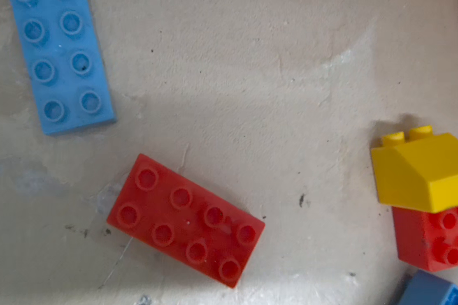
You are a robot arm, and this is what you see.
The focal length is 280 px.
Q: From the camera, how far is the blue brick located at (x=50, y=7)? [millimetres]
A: 120 millimetres
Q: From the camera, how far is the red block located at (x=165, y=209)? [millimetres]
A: 121 millimetres
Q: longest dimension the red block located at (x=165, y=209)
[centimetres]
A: 6.3 centimetres
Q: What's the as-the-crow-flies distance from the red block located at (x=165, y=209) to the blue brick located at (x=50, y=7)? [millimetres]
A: 96 millimetres
